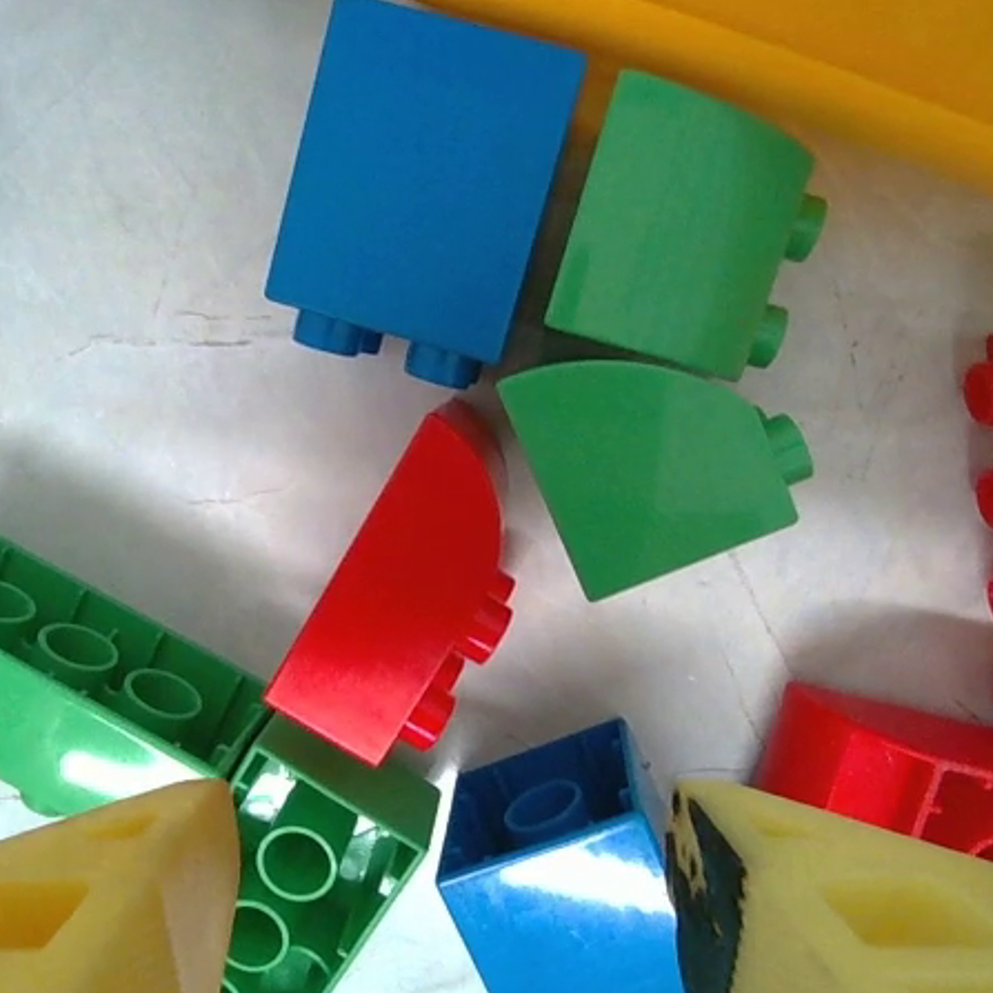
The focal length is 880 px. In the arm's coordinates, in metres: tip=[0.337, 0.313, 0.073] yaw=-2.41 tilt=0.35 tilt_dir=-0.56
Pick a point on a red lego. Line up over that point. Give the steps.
Red lego: at (409, 609)
Going straight down, the gripper lands at: (473, 706)
Error right in the image ≈ -0.007 m
Error up in the image ≈ 0.016 m
Image right, in the arm's axes = (cos(yaw), sin(yaw)) = (cos(-2.41), sin(-2.41)) = (-0.744, -0.668)
Image up, in the arm's axes = (-sin(yaw), cos(yaw)) = (0.668, -0.744)
Move = error right × image right + error up × image up = -0.007 × (-0.744, -0.668) + 0.016 × (0.668, -0.744) = (0.016, -0.007) m
Goal = tip + move = (0.337, 0.313) + (0.016, -0.007) = (0.353, 0.306) m
Distance to move = √(0.016² + (-0.007)²) = 0.017 m
Lined up to begin with (within 0.02 m)? 0.017 < 0.02, so yes
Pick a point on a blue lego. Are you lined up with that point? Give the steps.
Blue lego: at (438, 116)
Going straight down, the gripper lands at: (473, 706)
Error right in the image ≈ -0.002 m
Error up in the image ≈ 0.078 m
Image right, in the arm's axes = (cos(yaw), sin(yaw)) = (cos(-2.41), sin(-2.41)) = (-0.744, -0.668)
Image up, in the arm's axes = (-sin(yaw), cos(yaw)) = (0.668, -0.744)
Move = error right × image right + error up × image up = -0.002 × (-0.744, -0.668) + 0.078 × (0.668, -0.744) = (0.054, -0.057) m
Goal = tip + move = (0.337, 0.313) + (0.054, -0.057) = (0.391, 0.256) m
Distance to move = √(0.054² + (-0.057)²) = 0.079 m
Lined up (within 0.02 m)? 0.079 ≥ 0.02, so no
